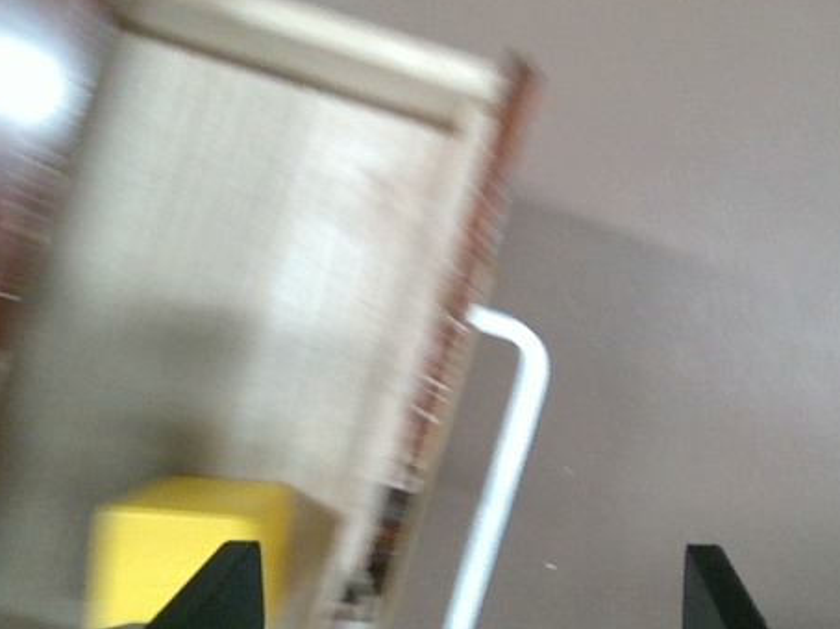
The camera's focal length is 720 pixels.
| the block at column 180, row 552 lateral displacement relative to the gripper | Left: 10.1 centimetres |
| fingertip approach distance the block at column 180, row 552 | 6.8 centimetres |
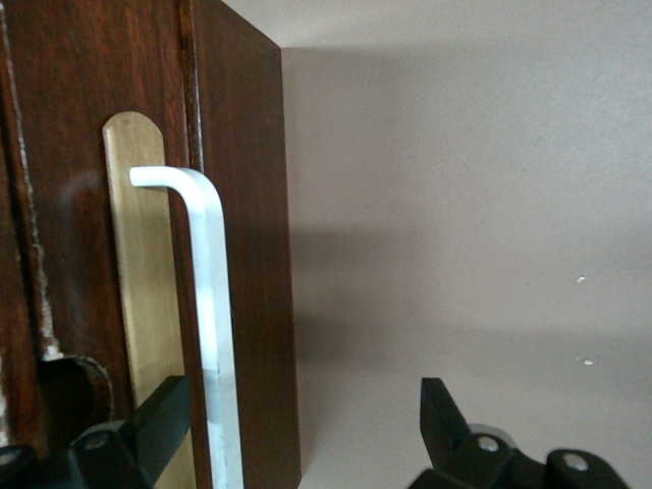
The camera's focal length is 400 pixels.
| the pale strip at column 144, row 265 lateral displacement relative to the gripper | Left: 6.4 centimetres |
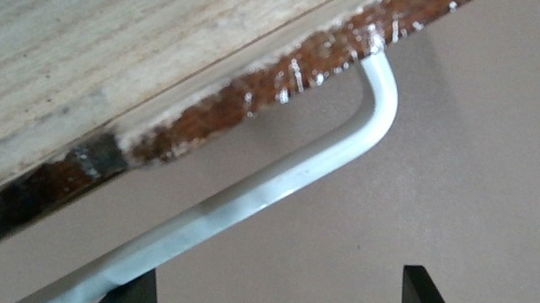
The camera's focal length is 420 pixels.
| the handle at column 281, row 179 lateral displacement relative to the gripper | Right: 0.3 centimetres |
